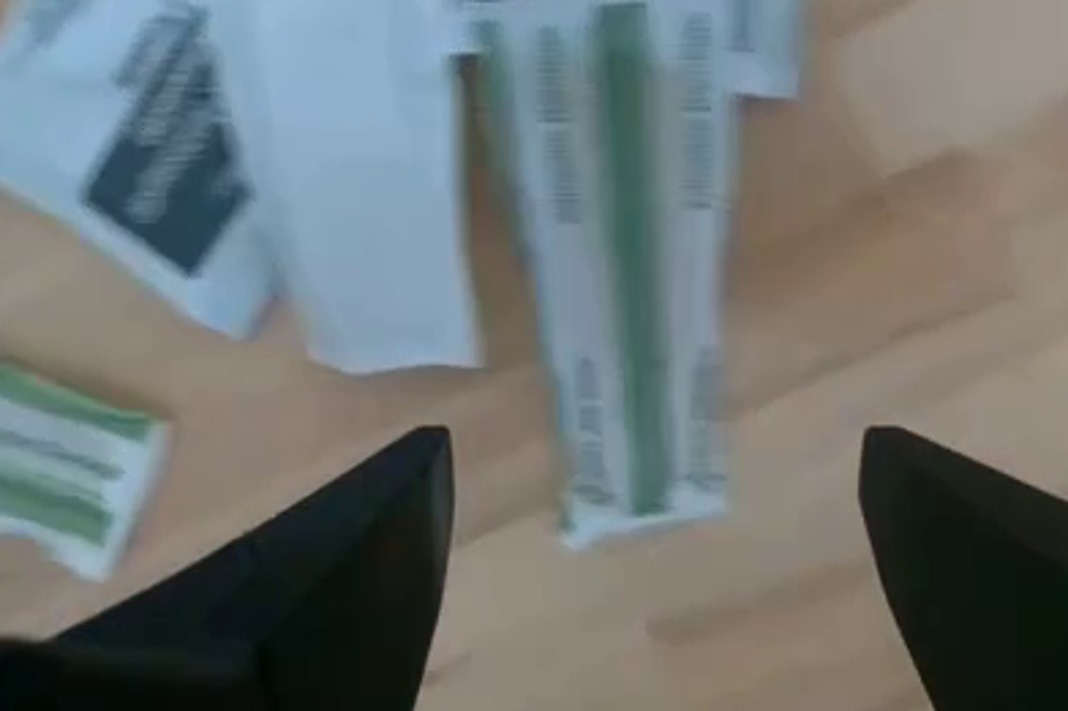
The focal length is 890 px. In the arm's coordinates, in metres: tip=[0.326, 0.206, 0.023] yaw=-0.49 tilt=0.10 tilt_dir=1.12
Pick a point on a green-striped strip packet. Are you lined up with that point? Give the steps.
Green-striped strip packet: pixel (625, 287)
Going straight down, the gripper lands at: (652, 388)
Gap right in the picture ≈ -0.004 m
Gap up in the picture ≈ 0.017 m
Picture right, in the arm's axes = (cos(yaw), sin(yaw)) = (cos(-0.49), sin(-0.49)) = (0.882, -0.471)
Picture up, in the arm's axes = (-sin(yaw), cos(yaw)) = (0.471, 0.882)
Move = gap right × picture right + gap up × picture up = -0.004 × (0.882, -0.471) + 0.017 × (0.471, 0.882) = (0.004, 0.017) m
Target = tip + move = (0.326, 0.206) + (0.004, 0.017) = (0.330, 0.223) m
Distance to move = √(0.004² + 0.017²) = 0.017 m
Lined up (within 0.02 m)? 0.017 < 0.02, so yes
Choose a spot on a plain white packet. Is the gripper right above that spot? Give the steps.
Plain white packet: pixel (333, 121)
Going straight down, the gripper lands at: (652, 388)
Gap right in the picture ≈ -0.046 m
Gap up in the picture ≈ 0.042 m
Picture right, in the arm's axes = (cos(yaw), sin(yaw)) = (cos(-0.49), sin(-0.49)) = (0.882, -0.471)
Picture up, in the arm's axes = (-sin(yaw), cos(yaw)) = (0.471, 0.882)
Move = gap right × picture right + gap up × picture up = -0.046 × (0.882, -0.471) + 0.042 × (0.471, 0.882) = (-0.021, 0.059) m
Target = tip + move = (0.326, 0.206) + (-0.021, 0.059) = (0.305, 0.265) m
Distance to move = √((-0.021)² + 0.059²) = 0.063 m
Lined up (within 0.02 m)? 0.063 ≥ 0.02, so no
